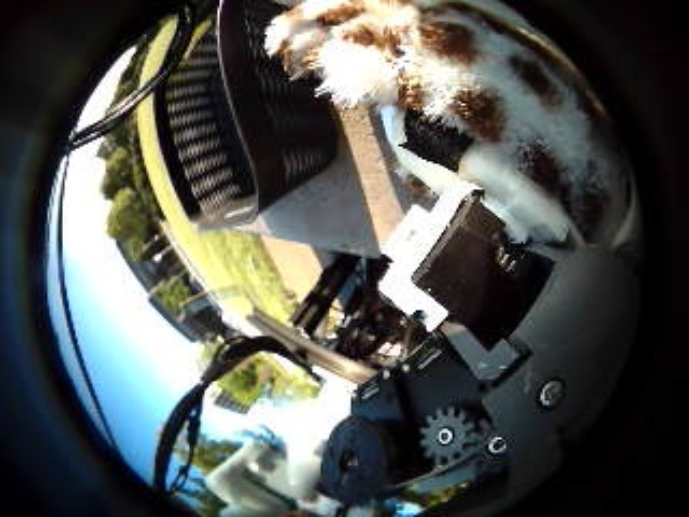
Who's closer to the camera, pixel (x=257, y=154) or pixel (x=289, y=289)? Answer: pixel (x=257, y=154)
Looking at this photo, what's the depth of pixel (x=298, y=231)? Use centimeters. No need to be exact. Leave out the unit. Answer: 36
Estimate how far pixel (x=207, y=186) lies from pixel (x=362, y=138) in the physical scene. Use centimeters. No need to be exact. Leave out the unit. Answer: 32
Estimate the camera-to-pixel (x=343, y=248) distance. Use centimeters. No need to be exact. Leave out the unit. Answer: 33
